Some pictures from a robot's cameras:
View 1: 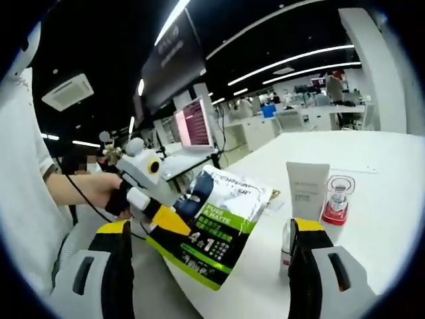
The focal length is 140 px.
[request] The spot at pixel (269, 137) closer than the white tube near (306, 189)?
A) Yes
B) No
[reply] B
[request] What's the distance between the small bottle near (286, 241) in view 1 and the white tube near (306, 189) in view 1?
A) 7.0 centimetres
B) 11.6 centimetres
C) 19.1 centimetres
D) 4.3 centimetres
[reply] A
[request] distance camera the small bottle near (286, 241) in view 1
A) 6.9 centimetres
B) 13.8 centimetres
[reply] B
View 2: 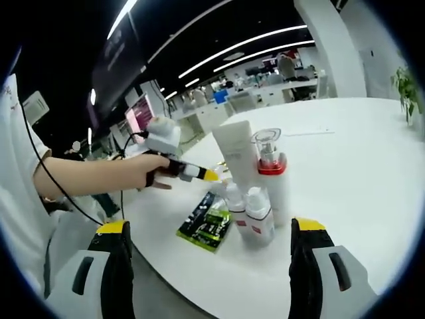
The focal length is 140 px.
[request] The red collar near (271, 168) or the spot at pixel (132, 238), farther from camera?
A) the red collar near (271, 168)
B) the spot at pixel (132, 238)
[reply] B
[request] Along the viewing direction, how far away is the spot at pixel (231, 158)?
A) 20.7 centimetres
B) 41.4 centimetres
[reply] A
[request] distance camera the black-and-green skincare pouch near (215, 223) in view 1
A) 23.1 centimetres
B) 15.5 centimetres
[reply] B
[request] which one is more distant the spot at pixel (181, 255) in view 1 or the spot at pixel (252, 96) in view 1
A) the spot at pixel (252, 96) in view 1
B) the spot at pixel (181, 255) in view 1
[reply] A
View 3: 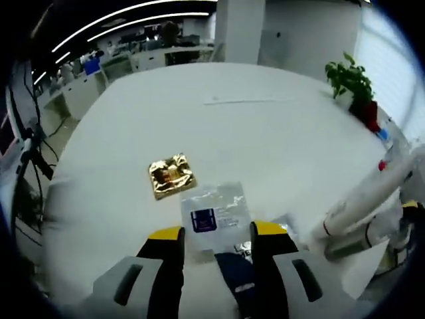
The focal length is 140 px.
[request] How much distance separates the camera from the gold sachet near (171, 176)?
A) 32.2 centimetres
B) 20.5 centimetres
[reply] B
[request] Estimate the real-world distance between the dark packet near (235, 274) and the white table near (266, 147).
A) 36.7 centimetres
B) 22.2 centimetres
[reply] B
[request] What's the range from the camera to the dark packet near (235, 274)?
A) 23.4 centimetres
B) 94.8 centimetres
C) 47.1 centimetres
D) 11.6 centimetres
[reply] D
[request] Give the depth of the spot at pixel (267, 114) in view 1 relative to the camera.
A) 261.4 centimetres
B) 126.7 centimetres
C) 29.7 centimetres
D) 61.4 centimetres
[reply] A
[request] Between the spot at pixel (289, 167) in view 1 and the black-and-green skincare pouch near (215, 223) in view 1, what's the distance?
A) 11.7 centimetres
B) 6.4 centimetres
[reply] A
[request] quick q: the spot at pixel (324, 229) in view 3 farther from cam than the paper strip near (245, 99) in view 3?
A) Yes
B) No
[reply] B
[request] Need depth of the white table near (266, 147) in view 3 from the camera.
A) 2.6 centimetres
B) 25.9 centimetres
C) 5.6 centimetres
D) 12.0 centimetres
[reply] B
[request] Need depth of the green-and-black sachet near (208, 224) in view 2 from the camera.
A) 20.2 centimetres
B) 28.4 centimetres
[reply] B
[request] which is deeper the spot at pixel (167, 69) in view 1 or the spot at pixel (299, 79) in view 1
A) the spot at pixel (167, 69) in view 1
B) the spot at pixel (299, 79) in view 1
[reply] B
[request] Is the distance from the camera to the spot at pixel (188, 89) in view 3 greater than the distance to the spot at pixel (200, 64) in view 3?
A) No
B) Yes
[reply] A
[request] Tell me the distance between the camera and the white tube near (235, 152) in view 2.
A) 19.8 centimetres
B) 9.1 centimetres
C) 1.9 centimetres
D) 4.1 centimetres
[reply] A
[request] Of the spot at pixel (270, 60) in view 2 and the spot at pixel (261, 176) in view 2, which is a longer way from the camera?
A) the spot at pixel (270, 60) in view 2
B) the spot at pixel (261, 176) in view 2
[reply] A
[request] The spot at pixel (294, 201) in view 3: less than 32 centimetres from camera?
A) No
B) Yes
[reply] B
